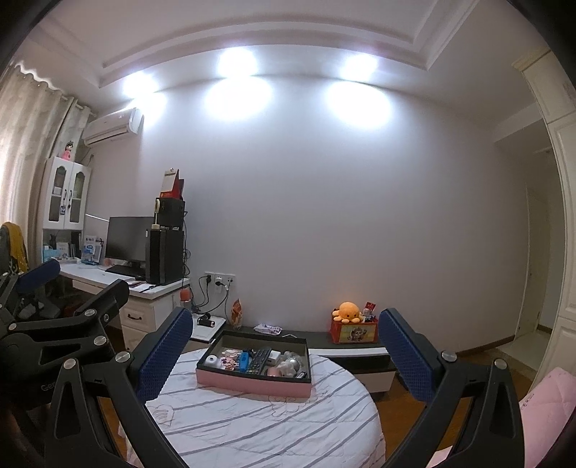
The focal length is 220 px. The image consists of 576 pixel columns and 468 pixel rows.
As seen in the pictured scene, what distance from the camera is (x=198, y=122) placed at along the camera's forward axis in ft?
5.218

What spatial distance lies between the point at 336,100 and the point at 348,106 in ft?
0.381

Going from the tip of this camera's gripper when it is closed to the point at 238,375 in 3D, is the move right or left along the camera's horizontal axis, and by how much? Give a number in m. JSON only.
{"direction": "left", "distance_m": 0.107}

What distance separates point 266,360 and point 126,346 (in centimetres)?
117.3

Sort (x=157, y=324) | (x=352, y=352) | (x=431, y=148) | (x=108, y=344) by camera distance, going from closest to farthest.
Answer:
1. (x=108, y=344)
2. (x=157, y=324)
3. (x=352, y=352)
4. (x=431, y=148)

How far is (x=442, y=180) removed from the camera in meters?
1.541

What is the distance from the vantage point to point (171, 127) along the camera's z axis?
1.600 meters

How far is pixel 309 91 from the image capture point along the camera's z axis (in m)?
1.557

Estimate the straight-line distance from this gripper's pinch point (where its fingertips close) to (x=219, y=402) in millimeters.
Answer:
429

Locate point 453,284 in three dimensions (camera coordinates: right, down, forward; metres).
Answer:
(1.529, 0.339, 1.551)

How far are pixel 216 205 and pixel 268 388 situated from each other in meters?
1.403

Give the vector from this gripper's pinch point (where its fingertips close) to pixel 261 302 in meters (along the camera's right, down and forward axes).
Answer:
(-0.170, 0.374, 1.473)

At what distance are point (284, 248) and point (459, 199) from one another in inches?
65.96

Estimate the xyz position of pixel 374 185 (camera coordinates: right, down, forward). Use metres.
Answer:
(0.697, -0.465, 1.561)

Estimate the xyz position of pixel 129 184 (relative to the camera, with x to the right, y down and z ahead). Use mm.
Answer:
(-1418, -571, 1627)

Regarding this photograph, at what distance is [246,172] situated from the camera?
1585 mm

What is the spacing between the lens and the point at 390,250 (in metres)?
1.568

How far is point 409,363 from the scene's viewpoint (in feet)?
0.257

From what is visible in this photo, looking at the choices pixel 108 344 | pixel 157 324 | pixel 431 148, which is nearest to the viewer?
pixel 108 344

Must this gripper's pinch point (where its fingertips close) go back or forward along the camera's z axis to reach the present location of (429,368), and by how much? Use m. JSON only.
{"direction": "back", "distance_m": 0.065}

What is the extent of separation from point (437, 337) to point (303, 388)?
72.34 inches

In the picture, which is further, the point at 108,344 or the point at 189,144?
the point at 189,144

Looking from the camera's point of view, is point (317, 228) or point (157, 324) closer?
point (157, 324)

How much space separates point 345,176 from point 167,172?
1.308 metres

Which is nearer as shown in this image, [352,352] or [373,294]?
[352,352]

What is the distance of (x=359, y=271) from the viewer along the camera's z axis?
157.8cm

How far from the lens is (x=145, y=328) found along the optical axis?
3.544 ft
